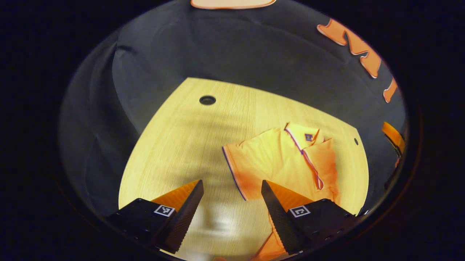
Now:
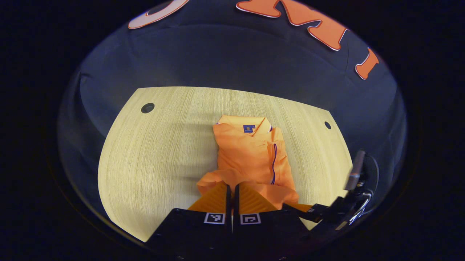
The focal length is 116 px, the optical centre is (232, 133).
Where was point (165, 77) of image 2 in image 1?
[228, 72]
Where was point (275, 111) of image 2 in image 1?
[321, 124]
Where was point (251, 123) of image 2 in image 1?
[310, 132]
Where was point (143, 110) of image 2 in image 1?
[201, 101]
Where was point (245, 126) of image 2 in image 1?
[305, 134]
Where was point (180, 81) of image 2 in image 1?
[244, 81]
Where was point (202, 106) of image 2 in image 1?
[267, 109]
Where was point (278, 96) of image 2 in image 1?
[323, 111]
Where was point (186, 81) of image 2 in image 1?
[250, 82]
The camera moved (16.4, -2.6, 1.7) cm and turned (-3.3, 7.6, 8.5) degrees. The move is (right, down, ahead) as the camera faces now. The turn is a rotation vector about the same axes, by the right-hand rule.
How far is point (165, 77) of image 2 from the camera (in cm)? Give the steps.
Match in image 1: (228, 72)
Lens distortion: too large to triangulate
Estimated depth ≈ 36.4 cm
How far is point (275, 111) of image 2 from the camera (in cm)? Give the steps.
Match in image 1: (321, 124)
Lens distortion: too large to triangulate
Estimated depth ≈ 42.9 cm
